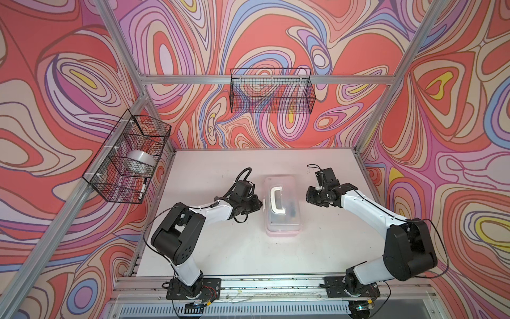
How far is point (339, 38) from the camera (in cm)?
82.8
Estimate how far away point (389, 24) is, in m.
0.78
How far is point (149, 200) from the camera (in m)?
1.02
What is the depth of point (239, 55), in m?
0.88
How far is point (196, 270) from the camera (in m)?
0.63
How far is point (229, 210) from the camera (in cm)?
66.1
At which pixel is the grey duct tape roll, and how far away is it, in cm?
(144, 157), 75.1 cm
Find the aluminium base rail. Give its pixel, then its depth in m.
(249, 295), 0.735 m
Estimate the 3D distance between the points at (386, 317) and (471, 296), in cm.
26.3
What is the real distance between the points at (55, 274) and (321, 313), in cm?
84.2
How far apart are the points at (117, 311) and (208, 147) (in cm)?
88.4
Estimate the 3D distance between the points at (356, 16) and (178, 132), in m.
1.03
